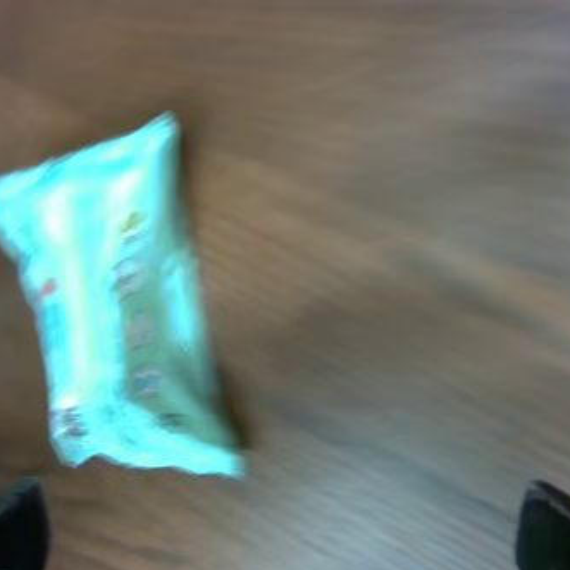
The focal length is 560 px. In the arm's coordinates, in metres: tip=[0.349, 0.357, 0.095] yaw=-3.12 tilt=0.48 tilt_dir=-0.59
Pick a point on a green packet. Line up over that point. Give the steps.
Green packet: pixel (81, 214)
Where the gripper would land: (398, 368)
Gap right in the image: about -0.104 m
Gap up in the image: about 0.050 m
Image right, in the arm's axes = (cos(yaw), sin(yaw)) = (cos(-3.12), sin(-3.12)) = (-1.000, -0.022)
Image up, in the arm's axes = (-sin(yaw), cos(yaw)) = (0.022, -1.000)
Move = gap right * image right + gap up * image up = -0.104 * (-1.000, -0.022) + 0.050 * (0.022, -1.000) = (0.105, -0.048) m
New position = tip + move = (0.349, 0.357) + (0.105, -0.048) = (0.454, 0.309) m
Distance to move = sqrt(0.105^2 + (-0.048)^2) = 0.115 m
Lined up already (within 0.02 m)? 0.115 >= 0.02, so no
